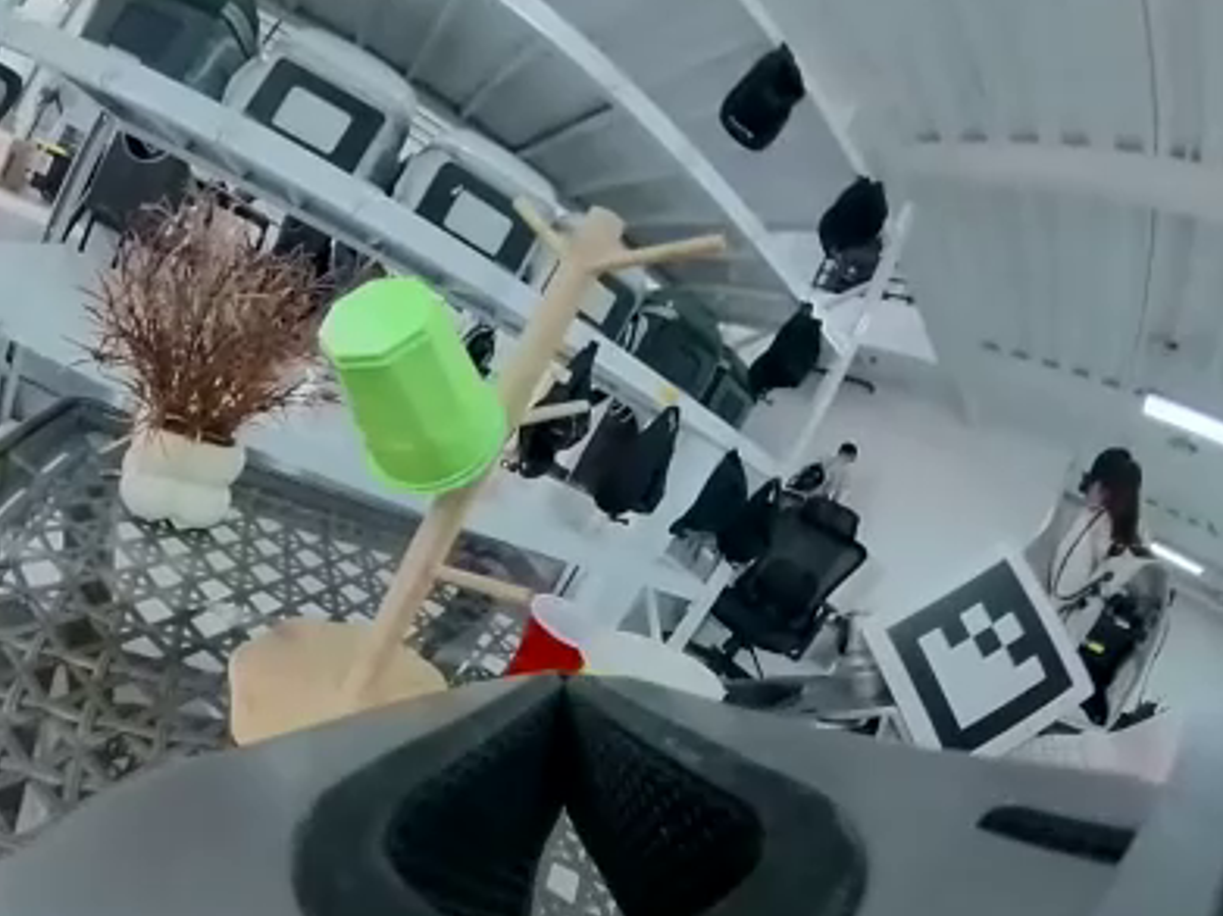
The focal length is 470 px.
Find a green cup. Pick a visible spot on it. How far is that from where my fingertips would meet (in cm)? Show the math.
Where the fingertips would meet: at (583, 664), depth ≈ 11.0 cm
Green cup: at (426, 414), depth ≈ 18.3 cm
Ahead = object depth - fingertip depth = 18.3 - 11.0 = 7.3 cm
Right of the fingertips ≈ -5.7 cm
Down from the fingertips ≈ -6.7 cm
Straight-line distance = sqrt(ahead^2 + right^2 + down^2) = sqrt(7.3^2 + (-5.7)^2 + (-6.7)^2) = 11.4 cm
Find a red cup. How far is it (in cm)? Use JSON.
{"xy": [552, 642], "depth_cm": 36.0}
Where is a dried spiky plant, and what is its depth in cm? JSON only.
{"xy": [211, 326], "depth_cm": 26.8}
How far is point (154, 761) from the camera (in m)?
0.171
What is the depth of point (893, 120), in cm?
172.1
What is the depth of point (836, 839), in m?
0.045
